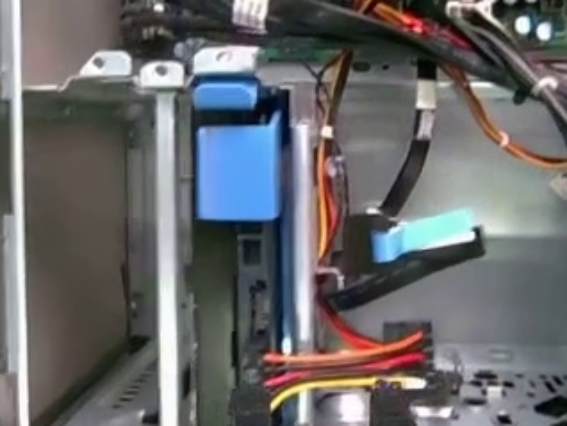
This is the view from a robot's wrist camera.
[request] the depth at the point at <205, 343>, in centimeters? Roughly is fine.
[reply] 21 cm
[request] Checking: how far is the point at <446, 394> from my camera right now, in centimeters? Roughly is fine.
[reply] 32 cm
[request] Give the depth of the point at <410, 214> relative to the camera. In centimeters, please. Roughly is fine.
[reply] 35 cm
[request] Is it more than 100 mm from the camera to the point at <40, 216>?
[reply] yes
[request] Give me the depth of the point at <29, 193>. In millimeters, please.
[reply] 246 mm
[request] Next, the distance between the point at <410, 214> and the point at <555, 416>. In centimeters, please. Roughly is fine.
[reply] 11 cm
